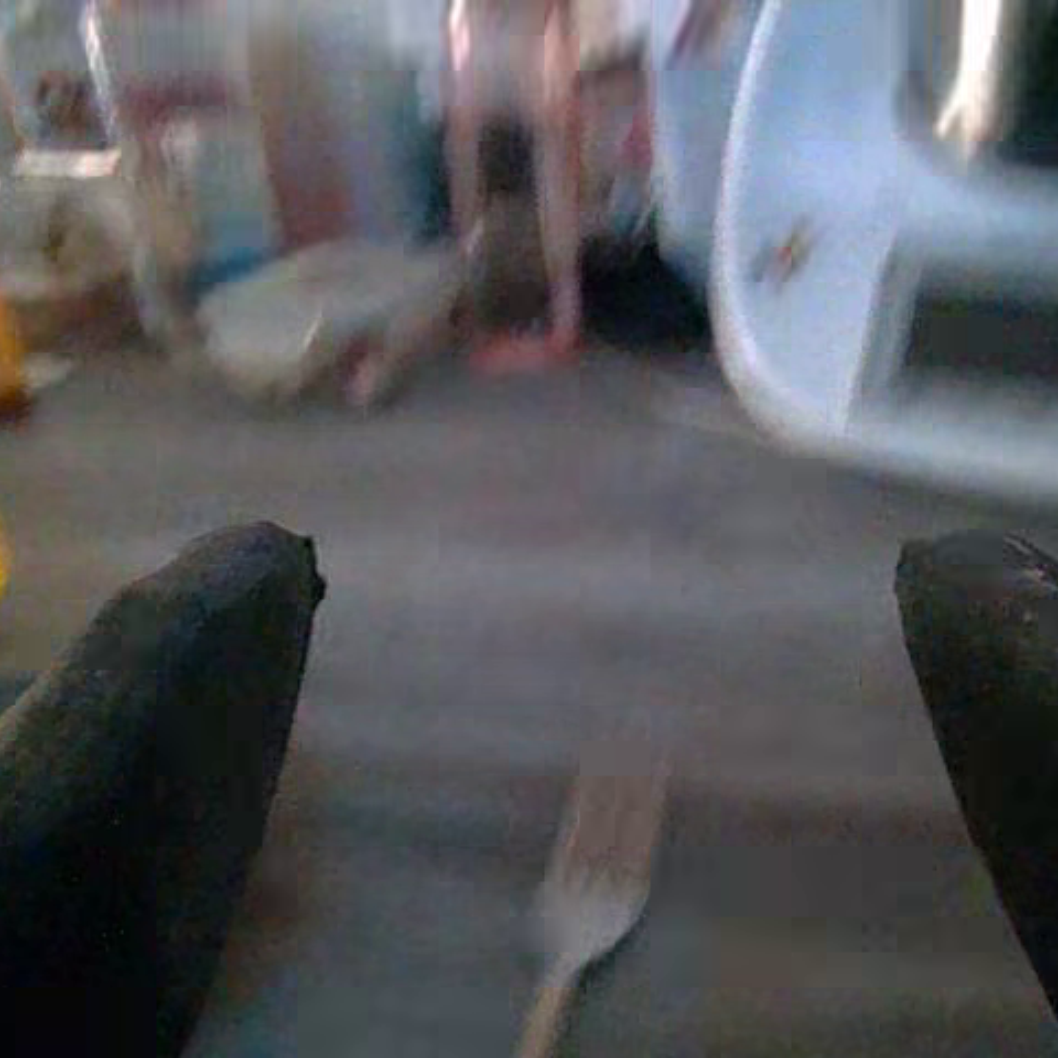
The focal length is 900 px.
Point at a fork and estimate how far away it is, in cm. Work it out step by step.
Position in the image: (589, 873)
Opposite edges: (536, 901), (638, 919)
Span in pixels = √((638 - 536)² + (919 - 901)²) = 104 px
Physical span ≈ 2.4 cm
Depth = focal length × physical span / span in pixels = 900 × 2.4 / 104 = 20.8 cm
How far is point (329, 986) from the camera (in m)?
0.191
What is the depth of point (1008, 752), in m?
0.077
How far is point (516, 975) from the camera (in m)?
0.193
